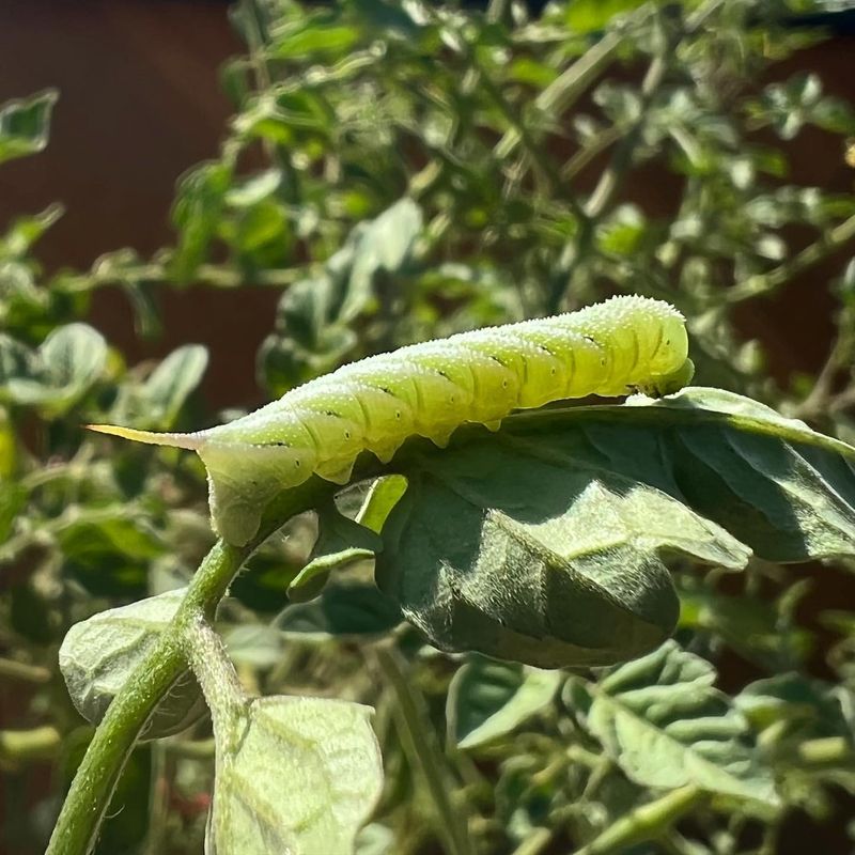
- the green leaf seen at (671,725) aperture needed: 1.9 centimeters
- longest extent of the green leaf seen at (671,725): 3.2 centimeters
